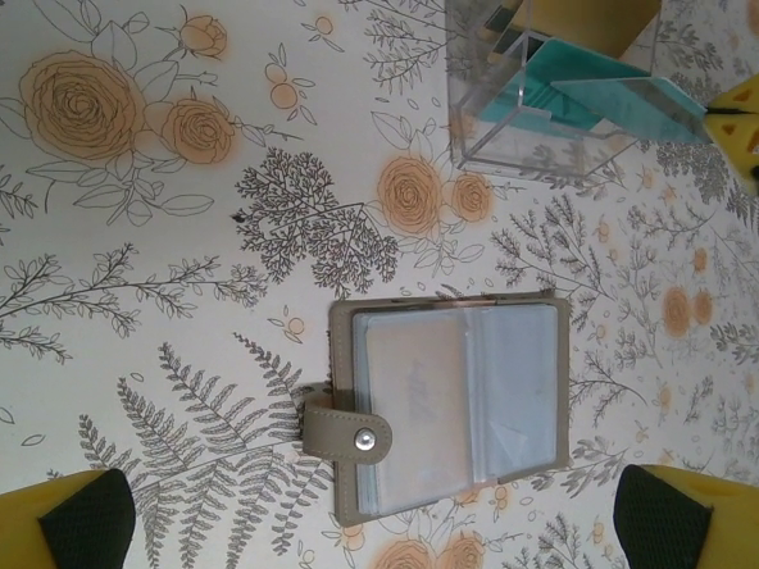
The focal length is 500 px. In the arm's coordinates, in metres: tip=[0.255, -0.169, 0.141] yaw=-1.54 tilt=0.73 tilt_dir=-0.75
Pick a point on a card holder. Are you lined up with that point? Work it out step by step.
Card holder: pixel (457, 405)
Spot straight below the gripper: (204, 405)
Error right in the picture: about 0.126 m
Error up in the picture: about -0.010 m
Picture right, in the arm's axes = (cos(yaw), sin(yaw)) = (cos(-1.54), sin(-1.54)) = (0.031, -1.000)
Picture up, in the arm's axes = (-sin(yaw), cos(yaw)) = (1.000, 0.031)
Move = error right * picture right + error up * picture up = 0.126 * (0.031, -1.000) + (-0.010) * (1.000, 0.031) = (-0.006, -0.126) m
Goal = tip + move = (0.255, -0.169) + (-0.006, -0.126) = (0.249, -0.295) m
Distance to move = sqrt((-0.006)^2 + (-0.126)^2) = 0.126 m
Lined up (within 0.02 m)? 0.126 >= 0.02, so no
